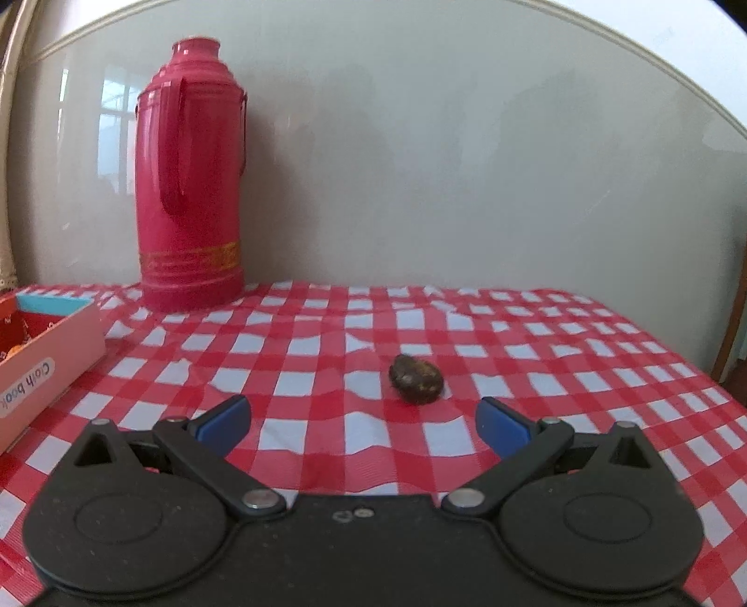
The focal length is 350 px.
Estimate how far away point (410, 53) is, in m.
0.418
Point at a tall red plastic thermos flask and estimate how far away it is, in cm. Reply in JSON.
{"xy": [190, 140], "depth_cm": 32.1}
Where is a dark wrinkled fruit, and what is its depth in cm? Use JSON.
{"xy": [419, 380], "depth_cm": 24.9}
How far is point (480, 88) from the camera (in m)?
0.437
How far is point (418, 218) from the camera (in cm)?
51.2
